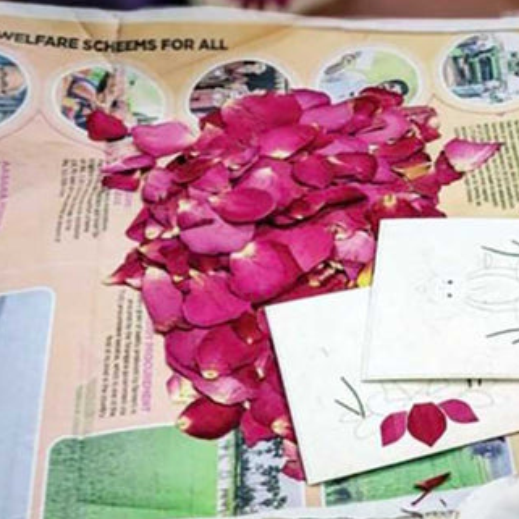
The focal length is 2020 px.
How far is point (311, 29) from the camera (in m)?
1.329
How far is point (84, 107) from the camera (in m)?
1.246
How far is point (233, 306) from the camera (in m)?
1.156
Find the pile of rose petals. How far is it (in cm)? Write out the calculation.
Location: (265, 230)
Endpoints: (168, 385), (382, 91)
Apparent span = sqrt((382 - 168)**2 + (385 - 91)**2) = 364 px
Real span ~ 21.6 cm
Distance = focal length * real span / apparent span = 2020 * 21.6 / 364 = 119.9 cm
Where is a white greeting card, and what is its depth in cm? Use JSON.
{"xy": [382, 406], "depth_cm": 111.9}
